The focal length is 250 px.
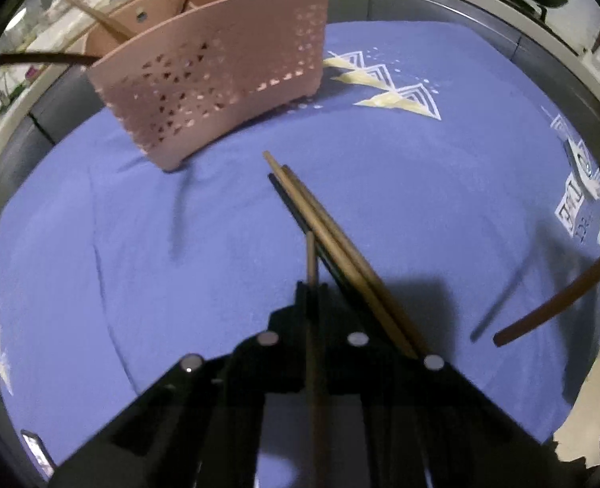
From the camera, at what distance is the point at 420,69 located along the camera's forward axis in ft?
0.664

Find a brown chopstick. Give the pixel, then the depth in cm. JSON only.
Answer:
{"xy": [311, 261], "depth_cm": 13.1}

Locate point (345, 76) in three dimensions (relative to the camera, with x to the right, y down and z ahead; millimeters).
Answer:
(43, -160, 193)

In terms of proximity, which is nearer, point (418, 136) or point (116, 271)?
point (116, 271)

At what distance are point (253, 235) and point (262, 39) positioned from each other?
0.124 meters

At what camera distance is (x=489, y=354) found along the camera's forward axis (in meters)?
0.110

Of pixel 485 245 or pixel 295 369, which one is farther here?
pixel 485 245

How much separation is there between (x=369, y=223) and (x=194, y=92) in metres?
0.135

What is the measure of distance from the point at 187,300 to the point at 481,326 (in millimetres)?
180

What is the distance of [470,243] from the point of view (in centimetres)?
13.4

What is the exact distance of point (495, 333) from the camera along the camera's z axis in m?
0.114

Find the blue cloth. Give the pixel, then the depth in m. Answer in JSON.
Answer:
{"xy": [146, 261], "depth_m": 0.137}

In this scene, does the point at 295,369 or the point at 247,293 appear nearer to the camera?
the point at 295,369

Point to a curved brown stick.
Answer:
[561,296]

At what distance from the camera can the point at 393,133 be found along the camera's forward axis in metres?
0.162

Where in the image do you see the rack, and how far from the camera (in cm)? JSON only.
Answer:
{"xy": [210, 89], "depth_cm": 12.6}

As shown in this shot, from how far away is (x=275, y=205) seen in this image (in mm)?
146

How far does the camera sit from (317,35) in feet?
0.423

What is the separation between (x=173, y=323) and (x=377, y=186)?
0.493 feet

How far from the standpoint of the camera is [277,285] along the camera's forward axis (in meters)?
0.131

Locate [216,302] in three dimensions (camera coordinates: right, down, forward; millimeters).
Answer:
(-46, 33, 128)
